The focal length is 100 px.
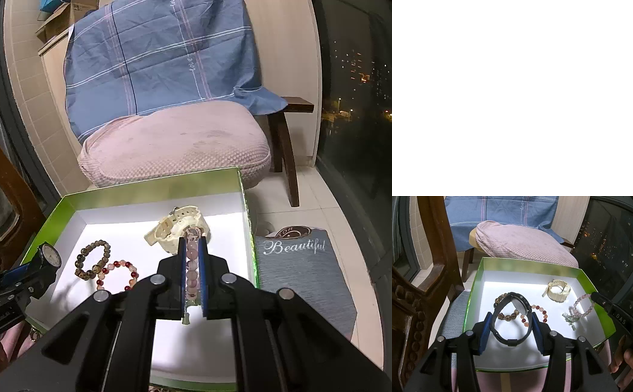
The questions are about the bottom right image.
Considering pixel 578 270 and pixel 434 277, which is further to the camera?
pixel 578 270

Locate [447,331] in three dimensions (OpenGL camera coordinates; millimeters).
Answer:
(-104, -61, -129)

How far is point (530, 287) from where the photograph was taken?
0.843 feet

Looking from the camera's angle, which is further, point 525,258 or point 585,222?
point 585,222

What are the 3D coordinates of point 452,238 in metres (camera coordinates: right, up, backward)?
(-0.102, 0.091, -0.128)

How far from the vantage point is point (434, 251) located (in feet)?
0.36

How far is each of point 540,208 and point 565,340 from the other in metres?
0.91

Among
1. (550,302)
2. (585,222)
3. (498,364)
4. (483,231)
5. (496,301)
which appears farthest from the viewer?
(585,222)

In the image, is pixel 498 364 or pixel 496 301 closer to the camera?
pixel 498 364

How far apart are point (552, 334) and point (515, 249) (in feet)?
0.72

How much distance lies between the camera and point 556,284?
0.27 m

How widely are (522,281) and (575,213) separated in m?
1.01

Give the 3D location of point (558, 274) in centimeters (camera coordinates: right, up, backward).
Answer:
(12.4, 5.2, -24.6)

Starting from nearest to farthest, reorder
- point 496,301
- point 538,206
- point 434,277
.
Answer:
1. point 434,277
2. point 496,301
3. point 538,206

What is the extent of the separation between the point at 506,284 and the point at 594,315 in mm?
243

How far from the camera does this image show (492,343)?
156 millimetres

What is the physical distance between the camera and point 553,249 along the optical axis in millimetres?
282

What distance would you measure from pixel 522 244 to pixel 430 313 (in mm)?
265

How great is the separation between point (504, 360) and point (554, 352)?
11.9cm

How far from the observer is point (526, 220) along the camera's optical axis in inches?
25.78

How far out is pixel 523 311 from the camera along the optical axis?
12.8cm

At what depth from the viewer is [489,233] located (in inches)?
10.77

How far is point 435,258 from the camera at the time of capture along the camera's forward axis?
116 millimetres
